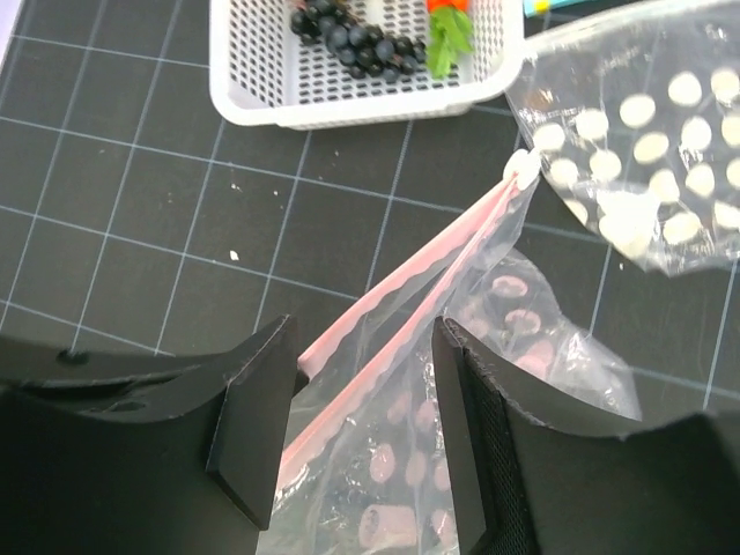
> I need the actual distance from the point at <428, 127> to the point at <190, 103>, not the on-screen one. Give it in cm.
27.5 centimetres
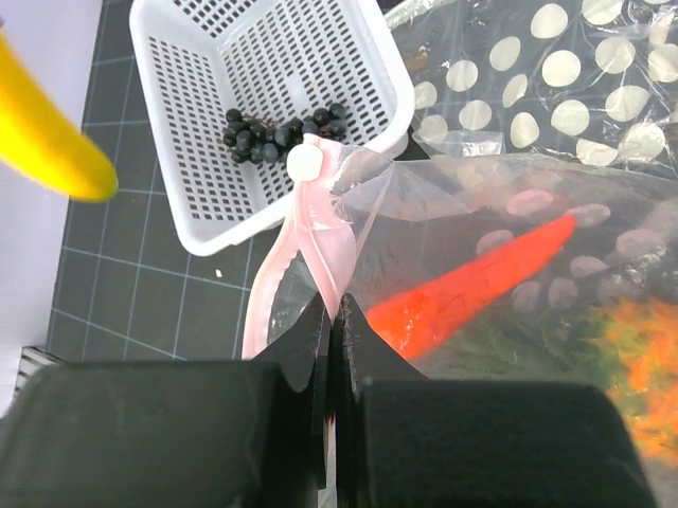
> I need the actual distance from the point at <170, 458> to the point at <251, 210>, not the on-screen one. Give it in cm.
46.4 centimetres
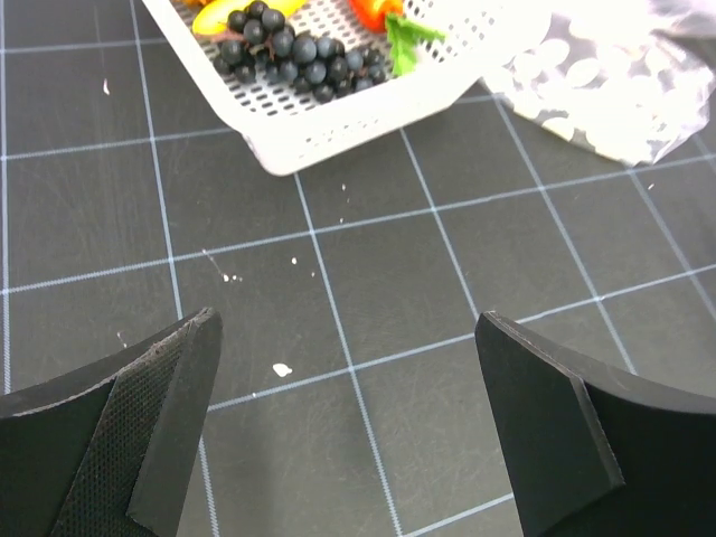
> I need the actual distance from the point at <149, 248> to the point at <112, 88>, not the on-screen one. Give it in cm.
15.3 centimetres
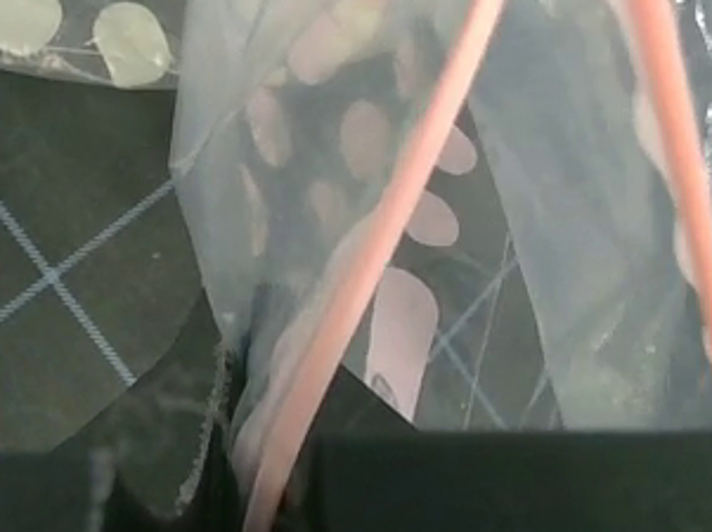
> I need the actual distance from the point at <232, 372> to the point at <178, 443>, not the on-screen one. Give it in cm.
2.2 centimetres
